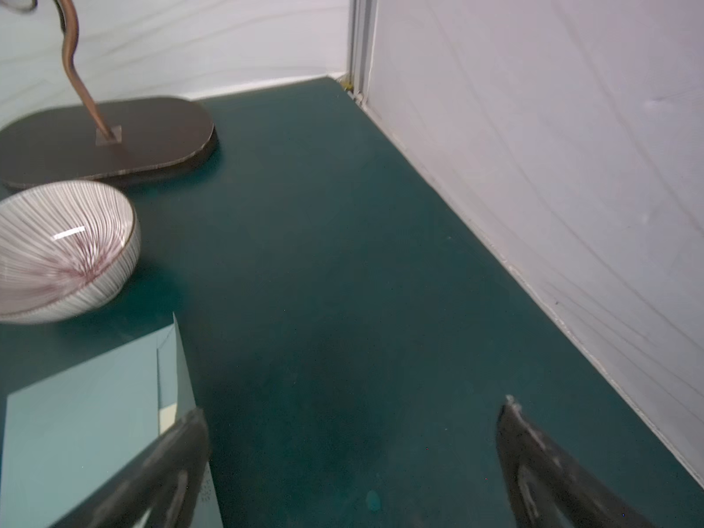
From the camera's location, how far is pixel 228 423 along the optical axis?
0.21m

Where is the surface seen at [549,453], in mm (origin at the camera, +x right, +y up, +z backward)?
(48, -43, -74)

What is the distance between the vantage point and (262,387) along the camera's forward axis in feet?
0.73

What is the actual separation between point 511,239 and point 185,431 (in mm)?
360

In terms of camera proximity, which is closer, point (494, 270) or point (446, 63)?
point (494, 270)

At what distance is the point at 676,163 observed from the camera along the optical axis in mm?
208

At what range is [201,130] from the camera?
352 mm

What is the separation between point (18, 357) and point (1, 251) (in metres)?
0.07

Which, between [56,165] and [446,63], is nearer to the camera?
[56,165]

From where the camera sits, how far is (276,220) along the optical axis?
31.6cm

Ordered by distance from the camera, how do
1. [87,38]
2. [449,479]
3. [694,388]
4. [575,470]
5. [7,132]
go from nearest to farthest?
[575,470] < [449,479] < [694,388] < [7,132] < [87,38]

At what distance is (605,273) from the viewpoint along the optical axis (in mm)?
271

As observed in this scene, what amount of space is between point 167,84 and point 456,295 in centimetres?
46.6

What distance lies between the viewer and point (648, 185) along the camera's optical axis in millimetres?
226

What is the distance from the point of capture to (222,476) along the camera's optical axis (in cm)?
19.1

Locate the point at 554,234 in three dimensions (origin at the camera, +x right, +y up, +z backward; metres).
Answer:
(0.205, 0.028, -0.302)

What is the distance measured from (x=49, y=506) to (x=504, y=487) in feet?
0.94

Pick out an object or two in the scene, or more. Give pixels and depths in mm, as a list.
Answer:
- pale blue envelope (90, 429): 197 mm
